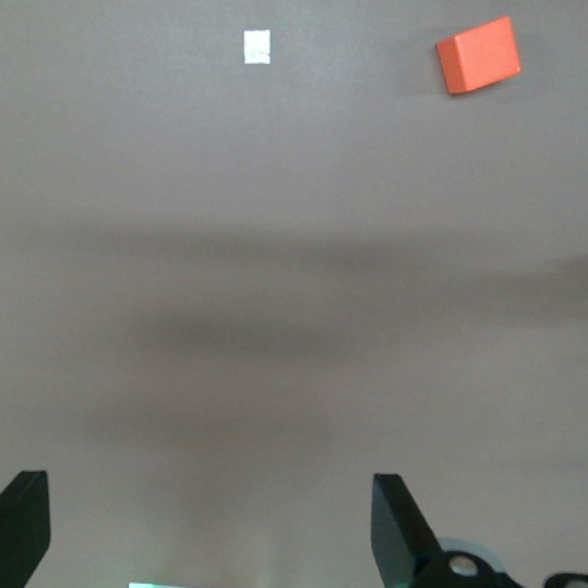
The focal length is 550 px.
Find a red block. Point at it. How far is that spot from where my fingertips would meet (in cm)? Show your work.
Where the fingertips would meet: pixel (212, 485), depth ≈ 16.4 cm
Red block: pixel (479, 55), depth ≈ 47.3 cm
Ahead = object depth − fingertip depth = 47.3 − 16.4 = 30.9 cm
Right of the fingertips ≈ 21.2 cm
Down from the fingertips ≈ -25.5 cm
Straight-line distance = √(ahead² + right² + down²) = √(30.9² + 21.2² + (-25.5)²) = 45.3 cm
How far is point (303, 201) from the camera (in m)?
0.56
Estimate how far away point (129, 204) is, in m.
0.56
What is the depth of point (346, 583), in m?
0.69
